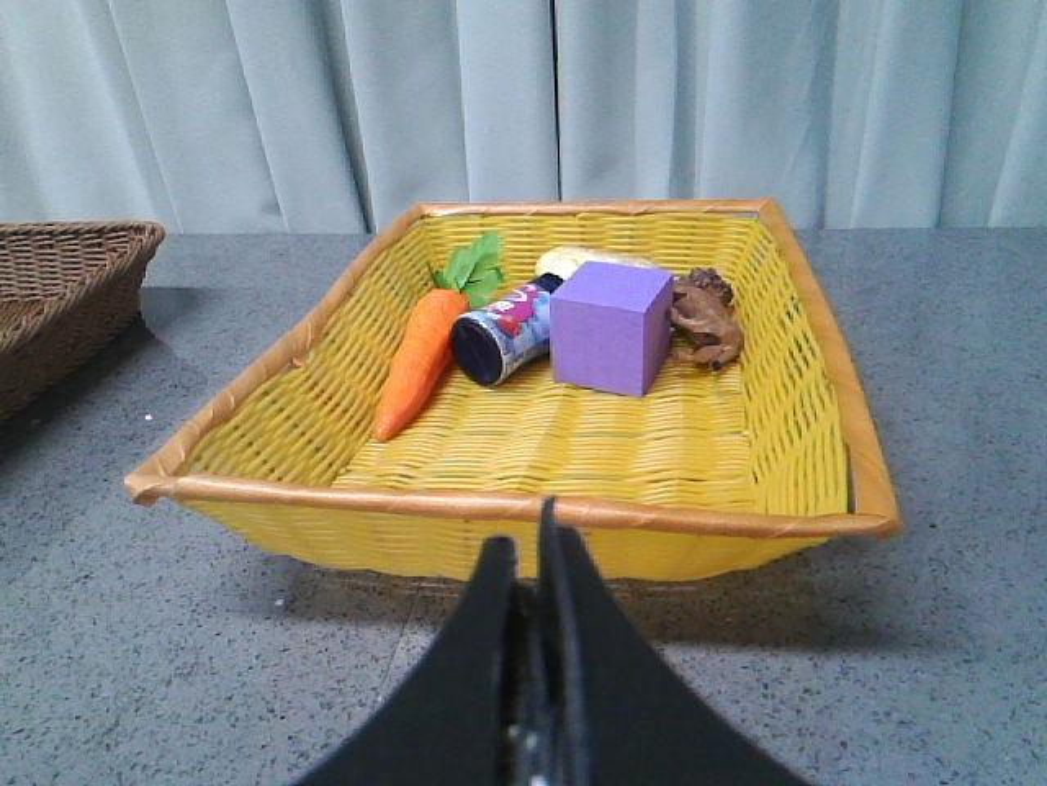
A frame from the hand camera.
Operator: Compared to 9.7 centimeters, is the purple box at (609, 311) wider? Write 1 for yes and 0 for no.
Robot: 0
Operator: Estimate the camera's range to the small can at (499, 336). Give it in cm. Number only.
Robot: 49.0
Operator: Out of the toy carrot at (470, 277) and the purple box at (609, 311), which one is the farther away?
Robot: toy carrot
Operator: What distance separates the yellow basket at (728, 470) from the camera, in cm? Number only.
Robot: 41.5
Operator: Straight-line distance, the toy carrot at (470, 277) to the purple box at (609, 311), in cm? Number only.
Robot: 13.8
